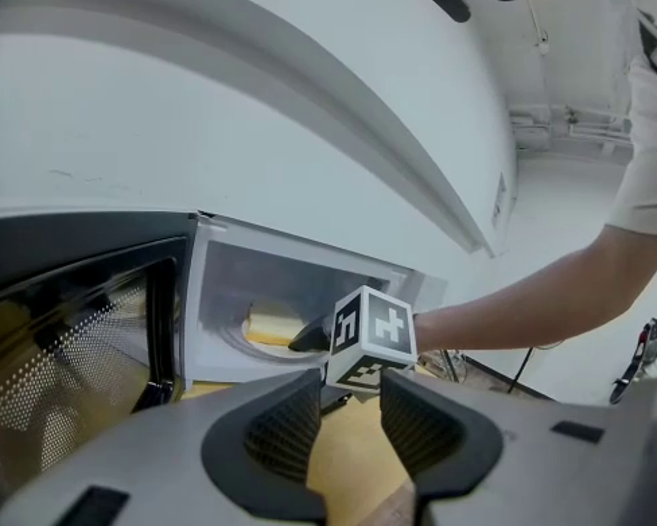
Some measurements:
how far is it pixel <171, 195> to pixel <290, 203>
Measure in inches. Reply in plain English. Answer: Just about 13.7 inches.
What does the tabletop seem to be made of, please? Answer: Wood, or something wood-like.
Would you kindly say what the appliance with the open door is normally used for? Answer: It is normally used for heating or cooking food.
Along the viewing direction, how far away is the food at <271, 324> in inches? Reply in plain English. Answer: The depth is 14.4 inches.
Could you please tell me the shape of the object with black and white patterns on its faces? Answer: A cube.
